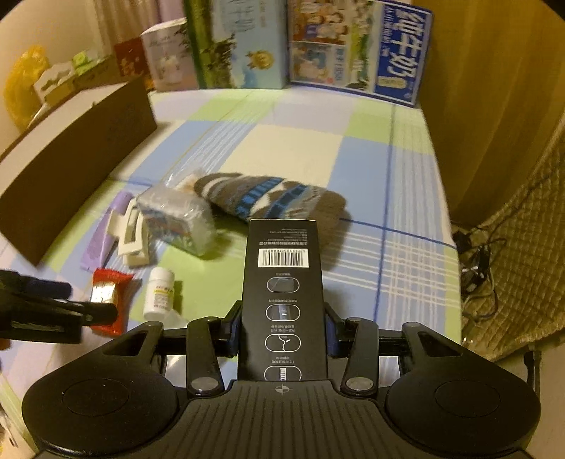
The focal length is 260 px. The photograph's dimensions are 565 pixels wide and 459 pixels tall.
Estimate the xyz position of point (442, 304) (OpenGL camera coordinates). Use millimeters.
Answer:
(158, -59, -221)

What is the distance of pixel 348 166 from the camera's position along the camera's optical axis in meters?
0.339

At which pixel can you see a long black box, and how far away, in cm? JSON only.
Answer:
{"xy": [283, 268], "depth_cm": 13.3}

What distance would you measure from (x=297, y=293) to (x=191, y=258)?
171 mm

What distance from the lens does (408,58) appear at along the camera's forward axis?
374 mm

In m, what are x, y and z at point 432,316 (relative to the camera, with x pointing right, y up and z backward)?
(0.142, -0.068, -0.214)

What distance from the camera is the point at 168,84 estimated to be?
528mm

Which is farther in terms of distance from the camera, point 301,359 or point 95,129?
point 95,129

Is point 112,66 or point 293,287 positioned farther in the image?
point 112,66

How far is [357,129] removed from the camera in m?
0.397

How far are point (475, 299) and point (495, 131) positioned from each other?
458 millimetres

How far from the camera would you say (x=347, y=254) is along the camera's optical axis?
0.260 meters

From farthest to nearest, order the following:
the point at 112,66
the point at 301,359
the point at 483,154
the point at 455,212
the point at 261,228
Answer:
the point at 112,66 > the point at 455,212 > the point at 483,154 > the point at 261,228 > the point at 301,359

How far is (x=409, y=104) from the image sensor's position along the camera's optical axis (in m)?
0.451

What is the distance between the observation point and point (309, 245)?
0.463ft

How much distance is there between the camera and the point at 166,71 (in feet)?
1.623

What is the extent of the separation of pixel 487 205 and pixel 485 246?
259 mm

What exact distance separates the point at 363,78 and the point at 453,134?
315 mm

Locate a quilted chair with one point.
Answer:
(512, 247)
